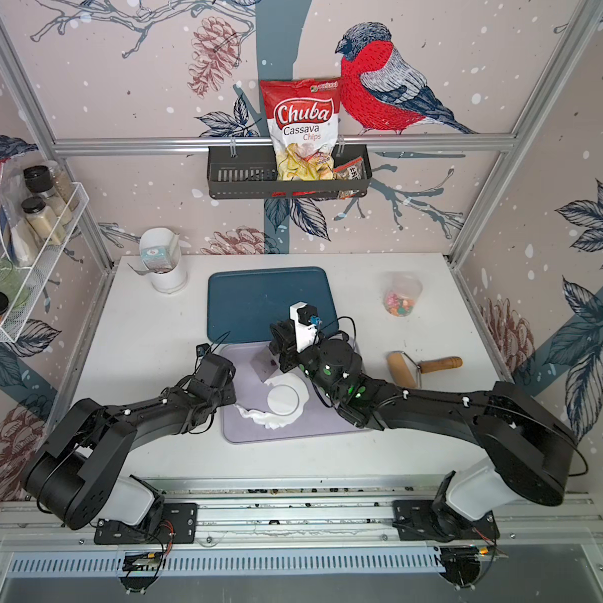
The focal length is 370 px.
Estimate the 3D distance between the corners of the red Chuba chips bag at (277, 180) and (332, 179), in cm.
13.4
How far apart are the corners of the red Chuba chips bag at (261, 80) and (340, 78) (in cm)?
17.3
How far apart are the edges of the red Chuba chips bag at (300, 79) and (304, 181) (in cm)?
21.7
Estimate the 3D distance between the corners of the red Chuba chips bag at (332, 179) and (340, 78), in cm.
21.2
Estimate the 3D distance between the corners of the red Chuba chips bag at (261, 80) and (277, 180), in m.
0.218
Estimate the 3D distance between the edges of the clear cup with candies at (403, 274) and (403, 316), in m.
0.129
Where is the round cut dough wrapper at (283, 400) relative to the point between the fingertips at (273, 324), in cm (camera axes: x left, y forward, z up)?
-2.7, 11.2, -19.9
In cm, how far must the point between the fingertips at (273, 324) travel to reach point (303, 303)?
12.4
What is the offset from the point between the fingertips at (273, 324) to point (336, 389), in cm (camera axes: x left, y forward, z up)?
-10.8, -14.7, -10.2
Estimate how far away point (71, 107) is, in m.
0.896
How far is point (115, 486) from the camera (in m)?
0.472
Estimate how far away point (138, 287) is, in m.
1.167
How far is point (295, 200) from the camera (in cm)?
112.8
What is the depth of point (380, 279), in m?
1.183
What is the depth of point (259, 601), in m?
0.667
